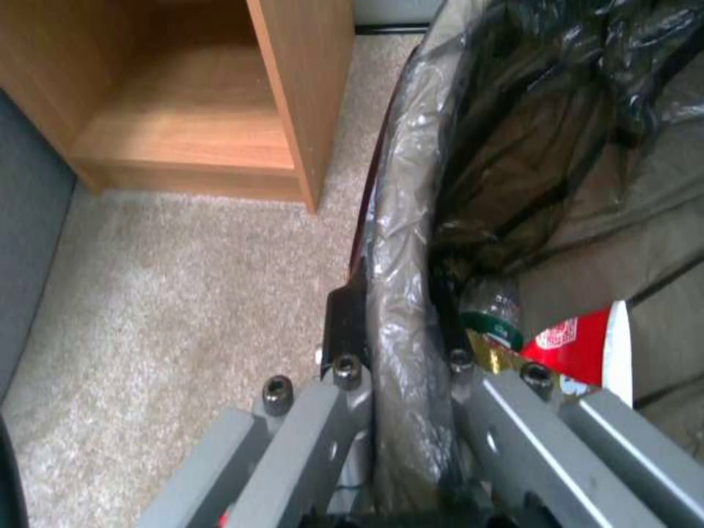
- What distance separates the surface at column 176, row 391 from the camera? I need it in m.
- About 0.459 metres from the camera.
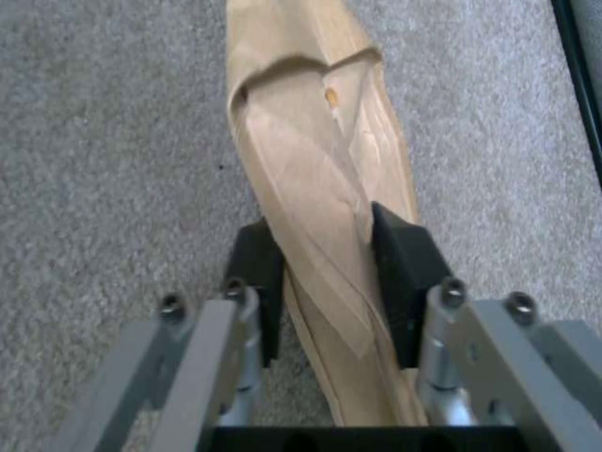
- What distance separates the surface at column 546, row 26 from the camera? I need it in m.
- About 0.275 metres from the camera.
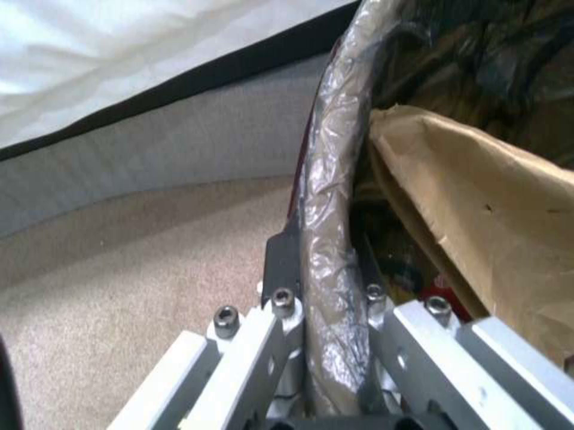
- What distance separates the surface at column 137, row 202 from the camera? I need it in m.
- About 0.577 metres from the camera.
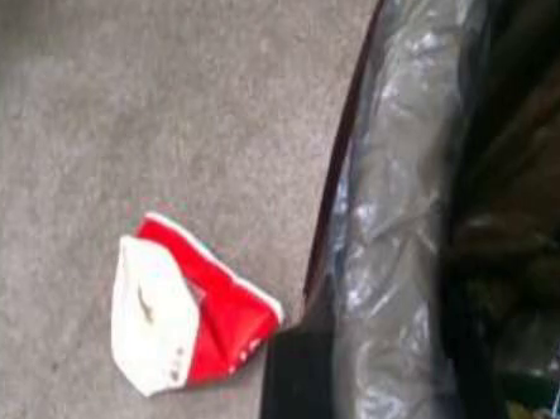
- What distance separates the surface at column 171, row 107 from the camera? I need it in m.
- About 0.685 metres from the camera.
